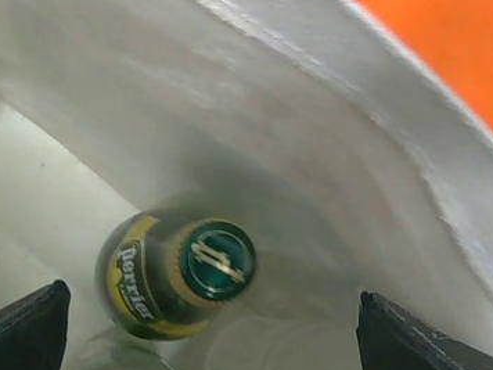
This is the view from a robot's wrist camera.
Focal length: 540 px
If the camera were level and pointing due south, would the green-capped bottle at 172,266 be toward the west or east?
east
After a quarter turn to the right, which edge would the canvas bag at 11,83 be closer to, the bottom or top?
top
